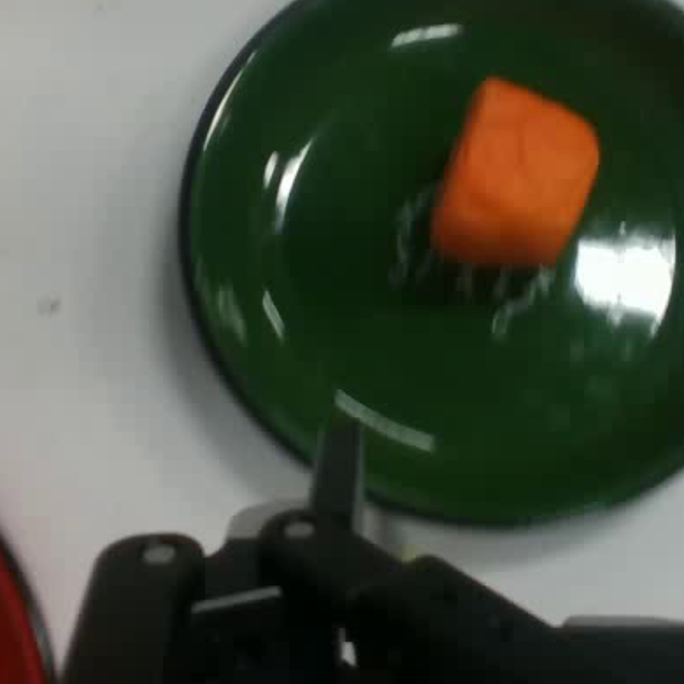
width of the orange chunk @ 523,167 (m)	0.05
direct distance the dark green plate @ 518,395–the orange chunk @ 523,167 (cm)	8
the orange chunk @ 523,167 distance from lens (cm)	36
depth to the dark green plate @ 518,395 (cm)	38
